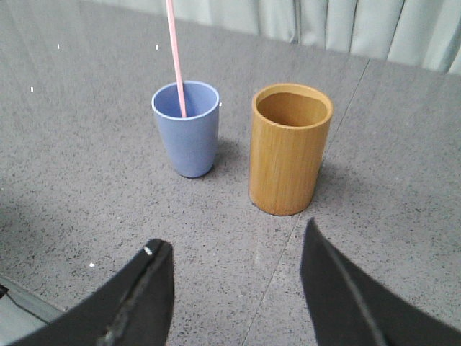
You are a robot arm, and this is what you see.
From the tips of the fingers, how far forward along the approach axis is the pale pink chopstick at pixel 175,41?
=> Roughly 33.1 cm ahead of the tips.
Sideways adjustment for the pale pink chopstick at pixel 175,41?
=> Roughly 6.6 cm to the left.
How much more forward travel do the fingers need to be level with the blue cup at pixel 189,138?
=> 29.0 cm along the approach axis.
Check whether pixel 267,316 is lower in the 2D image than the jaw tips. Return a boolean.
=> True.
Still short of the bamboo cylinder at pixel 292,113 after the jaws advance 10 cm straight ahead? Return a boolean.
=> True
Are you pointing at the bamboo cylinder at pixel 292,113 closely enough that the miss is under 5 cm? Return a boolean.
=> False
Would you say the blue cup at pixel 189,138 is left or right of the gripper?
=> Should be left.
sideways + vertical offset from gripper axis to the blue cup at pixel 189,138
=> Go 4.9 cm to the left and 4.3 cm down.
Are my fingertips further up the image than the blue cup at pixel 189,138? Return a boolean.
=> False.
